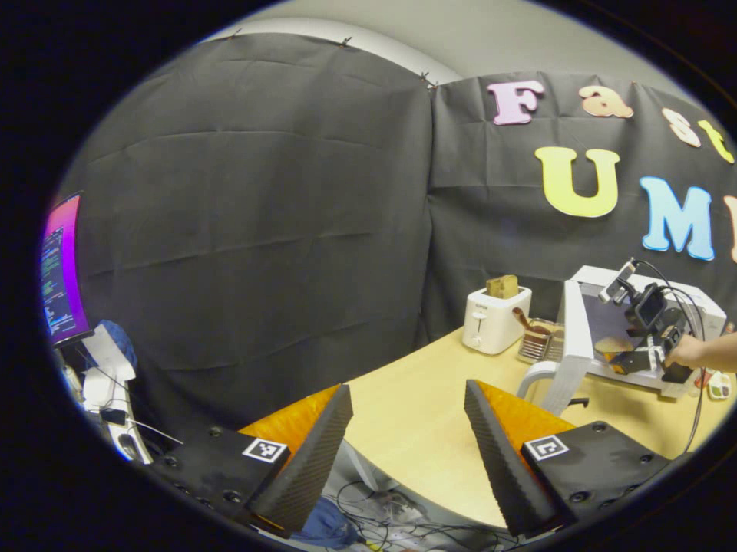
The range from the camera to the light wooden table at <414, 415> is 0.399 m.
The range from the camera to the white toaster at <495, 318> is 0.562 m.
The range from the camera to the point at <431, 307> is 1.147 m.
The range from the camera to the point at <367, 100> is 0.755 m.
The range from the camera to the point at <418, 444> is 0.319 m.
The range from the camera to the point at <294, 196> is 0.709 m.
